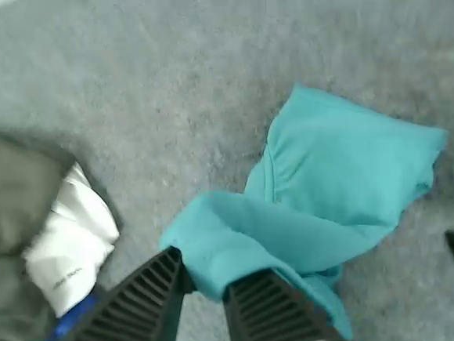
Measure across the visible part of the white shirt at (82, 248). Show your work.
Actual size ≈ 5.5 cm
Endpoints: (43, 227), (104, 260)
Size in pixels = √((104 − 43)² + (260 − 227)²) = 69 px
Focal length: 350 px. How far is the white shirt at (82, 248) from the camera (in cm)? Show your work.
Distance from the camera = focal length × actual size / size in pixels = 350 × 5.5 / 69 = 27.9 cm
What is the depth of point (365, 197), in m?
0.257
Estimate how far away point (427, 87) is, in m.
0.296
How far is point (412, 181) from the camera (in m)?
0.254
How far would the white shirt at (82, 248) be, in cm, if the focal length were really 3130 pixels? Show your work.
Distance from the camera = focal length × actual size / size in pixels = 3130 × 5.5 / 69 = 249.5 cm
